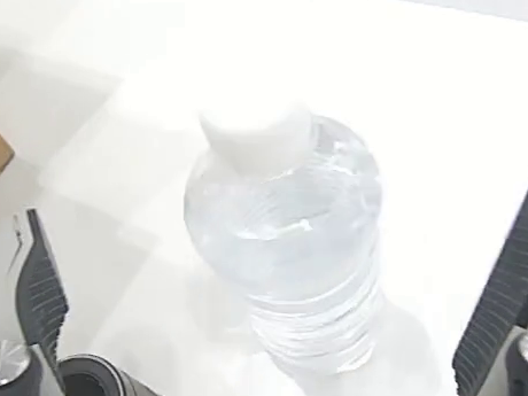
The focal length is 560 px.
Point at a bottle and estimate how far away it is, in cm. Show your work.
Position in the image: (284, 196)
Edges: (189, 232), (376, 234)
Span in the image = √((376 − 189)² + (234 − 232)²) = 187 px
Physical span ≈ 6.2 cm
Depth = focal length × physical span / span in the image = 560 × 6.2 / 187 = 18.6 cm
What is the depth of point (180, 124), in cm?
39.9
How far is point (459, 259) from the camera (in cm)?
29.8
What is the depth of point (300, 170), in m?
0.17
